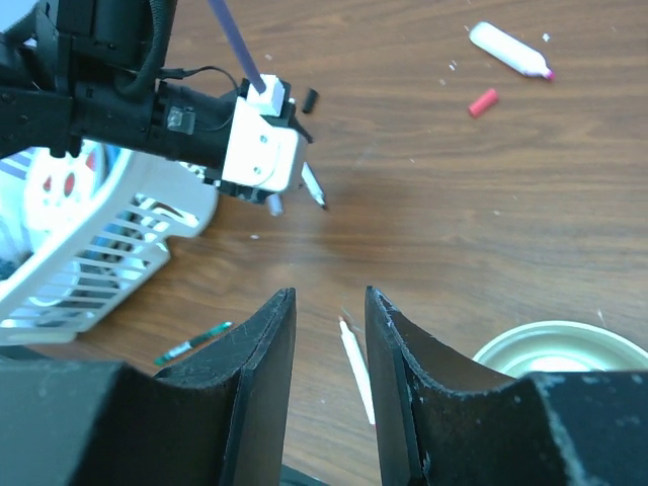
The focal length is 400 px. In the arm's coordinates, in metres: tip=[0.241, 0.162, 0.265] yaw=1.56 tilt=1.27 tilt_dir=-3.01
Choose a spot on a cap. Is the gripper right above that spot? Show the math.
Cap: pixel (489, 98)
Going straight down, the gripper lands at: (448, 357)
Error right in the image ≈ 0.071 m
Error up in the image ≈ 0.250 m
Image right, in the arm's axes = (cos(yaw), sin(yaw)) = (cos(1.56), sin(1.56)) = (0.011, 1.000)
Image up, in the arm's axes = (-sin(yaw), cos(yaw)) = (-1.000, 0.011)
Move = error right × image right + error up × image up = 0.071 × (0.011, 1.000) + 0.250 × (-1.000, 0.011) = (-0.249, 0.074) m
New position = tip + move = (0.241, 0.162) + (-0.249, 0.074) = (-0.008, 0.236) m
Length of the move = √((-0.249)² + 0.074²) = 0.260 m
Lined up (within 0.02 m)? 0.260 ≥ 0.02, so no
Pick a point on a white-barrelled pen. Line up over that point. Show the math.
White-barrelled pen: pixel (351, 348)
Going straight down, the gripper lands at: (448, 357)
Error right in the image ≈ -0.091 m
Error up in the image ≈ 0.011 m
Image right, in the arm's axes = (cos(yaw), sin(yaw)) = (cos(1.56), sin(1.56)) = (0.011, 1.000)
Image up, in the arm's axes = (-sin(yaw), cos(yaw)) = (-1.000, 0.011)
Move = error right × image right + error up × image up = -0.091 × (0.011, 1.000) + 0.011 × (-1.000, 0.011) = (-0.012, -0.091) m
New position = tip + move = (0.241, 0.162) + (-0.012, -0.091) = (0.229, 0.071) m
Length of the move = √((-0.012)² + (-0.091)²) = 0.092 m
Already lined up (within 0.02 m)? 0.092 ≥ 0.02, so no
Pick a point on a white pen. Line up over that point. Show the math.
White pen: pixel (311, 182)
Going straight down, the gripper lands at: (448, 357)
Error right in the image ≈ -0.135 m
Error up in the image ≈ 0.206 m
Image right, in the arm's axes = (cos(yaw), sin(yaw)) = (cos(1.56), sin(1.56)) = (0.011, 1.000)
Image up, in the arm's axes = (-sin(yaw), cos(yaw)) = (-1.000, 0.011)
Move = error right × image right + error up × image up = -0.135 × (0.011, 1.000) + 0.206 × (-1.000, 0.011) = (-0.207, -0.133) m
New position = tip + move = (0.241, 0.162) + (-0.207, -0.133) = (0.034, 0.029) m
Length of the move = √((-0.207)² + (-0.133)²) = 0.246 m
Already lined up (within 0.02 m)? 0.246 ≥ 0.02, so no
